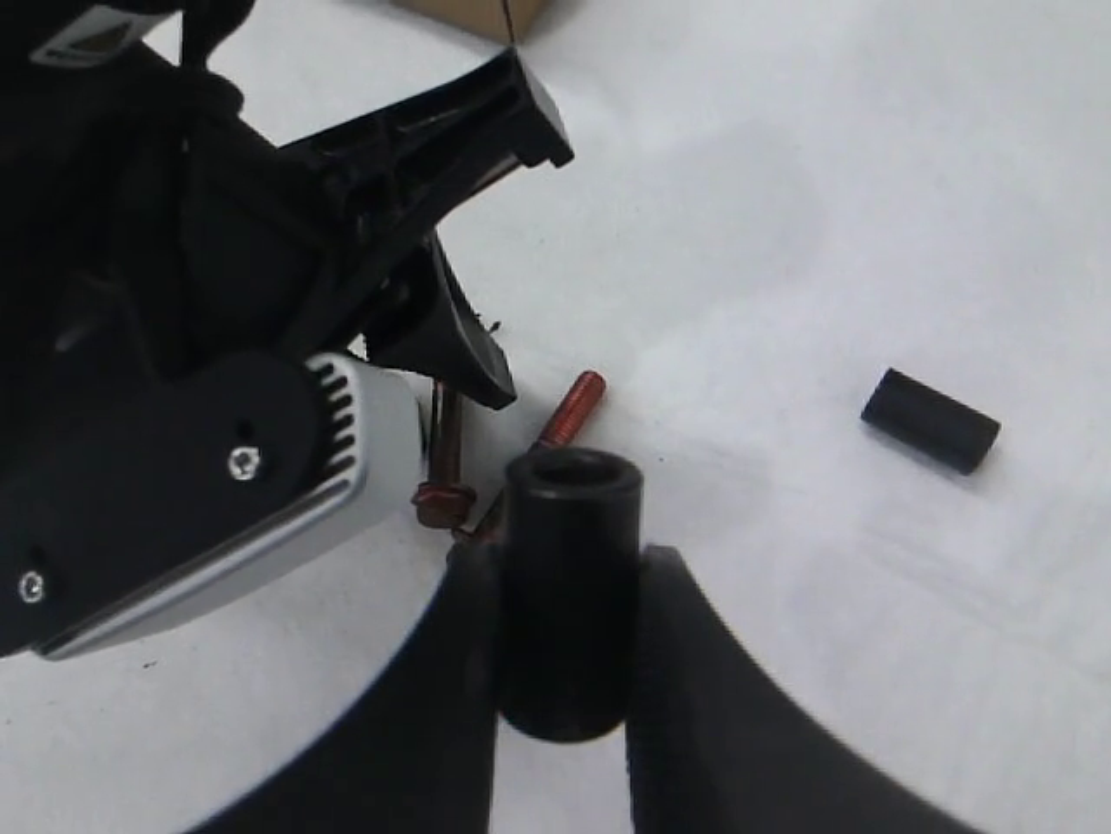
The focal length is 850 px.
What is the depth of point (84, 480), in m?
0.131
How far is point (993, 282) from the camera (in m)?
0.274
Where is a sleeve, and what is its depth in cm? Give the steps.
Location: (570, 598)
Opposite edges: (558, 742), (572, 447)
Size in the image = √((572 - 558)² + (742 - 447)²) = 295 px
Physical size ≈ 3.9 cm
Distance from the camera = focal length · physical size / size in the image = 850 · 3.9 / 295 = 11.2 cm
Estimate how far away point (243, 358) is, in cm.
13.1
